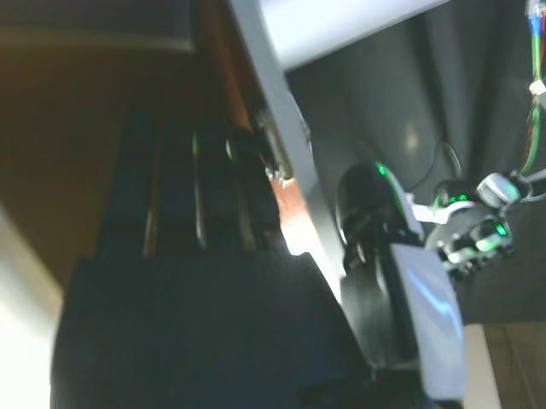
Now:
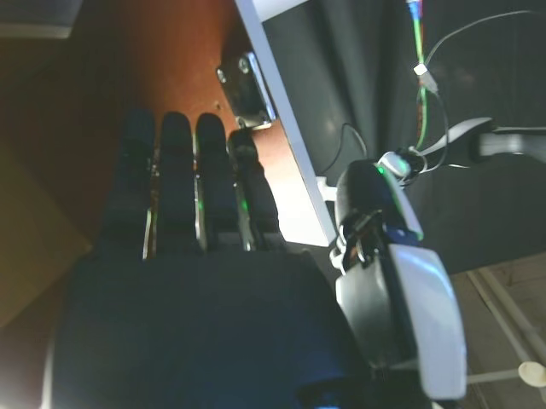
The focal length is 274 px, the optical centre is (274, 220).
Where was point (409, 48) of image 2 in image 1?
[521, 65]
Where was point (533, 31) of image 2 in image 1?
out of view
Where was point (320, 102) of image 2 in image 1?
[410, 117]
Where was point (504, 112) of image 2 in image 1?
out of view
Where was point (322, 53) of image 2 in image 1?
[419, 66]
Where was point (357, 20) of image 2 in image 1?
[461, 33]
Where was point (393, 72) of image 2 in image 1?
[497, 89]
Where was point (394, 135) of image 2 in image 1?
[491, 156]
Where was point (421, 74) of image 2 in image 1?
[539, 93]
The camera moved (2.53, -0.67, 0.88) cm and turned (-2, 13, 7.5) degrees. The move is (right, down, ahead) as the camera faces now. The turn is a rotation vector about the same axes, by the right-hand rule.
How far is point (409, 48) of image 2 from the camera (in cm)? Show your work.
In image 1: (521, 65)
Lens distortion: too large to triangulate
Depth ≈ 71.6 cm
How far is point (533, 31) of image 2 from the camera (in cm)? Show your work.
In image 1: out of view, so can't triangulate
Depth ≈ 65.8 cm
